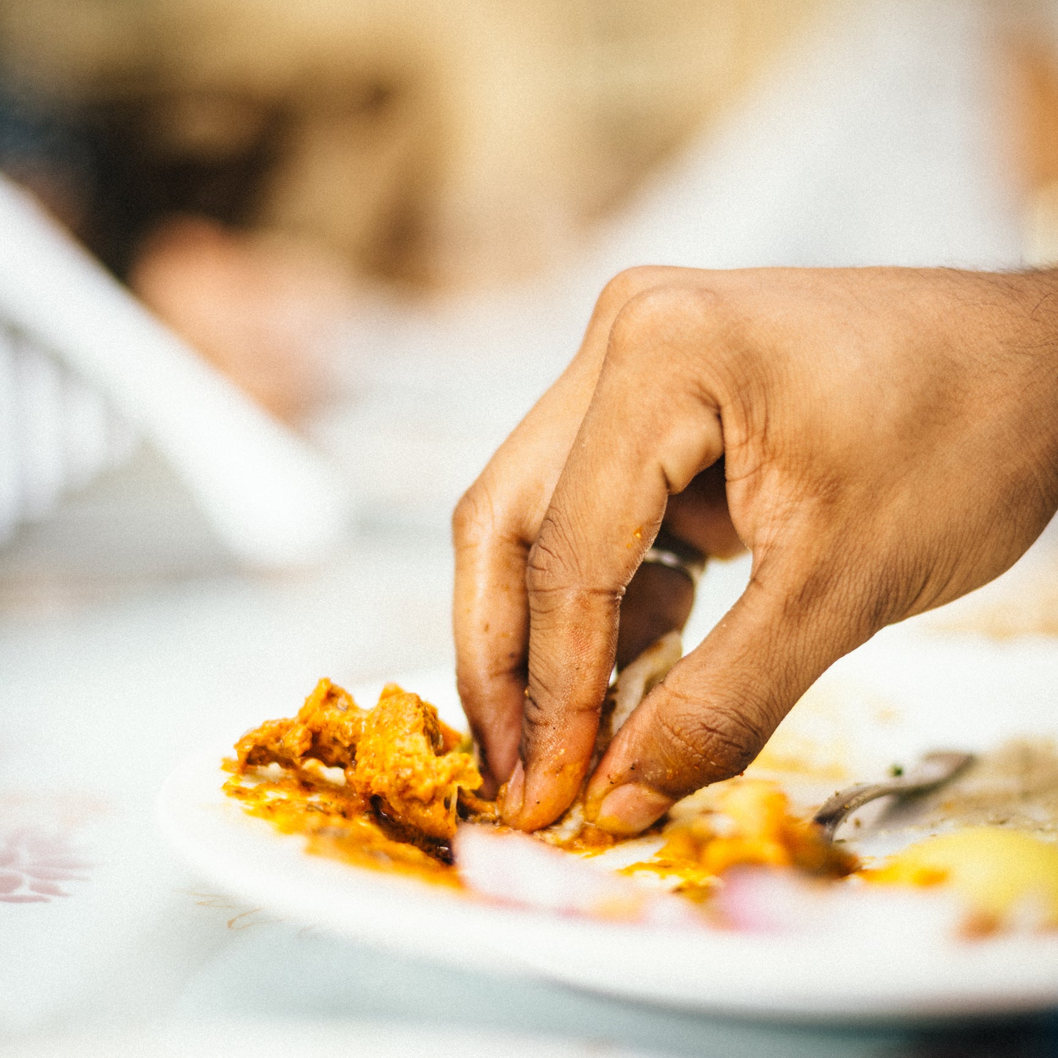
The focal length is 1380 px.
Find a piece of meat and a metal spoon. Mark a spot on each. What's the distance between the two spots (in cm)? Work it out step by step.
Piece of meat: at (412, 765), depth ≈ 21.0 cm
Metal spoon: at (897, 784), depth ≈ 23.2 cm
Difference in the image plane ≈ 8.0 cm
Depth difference = 23.2 − 21.0 = 2.2 cm
Distance = √(difference in the image plane² + depth difference²) = √(8.0² + 2.2²) = 8.3 cm
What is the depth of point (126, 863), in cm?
21.7
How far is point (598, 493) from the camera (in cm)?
21.6
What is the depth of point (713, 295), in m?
0.216
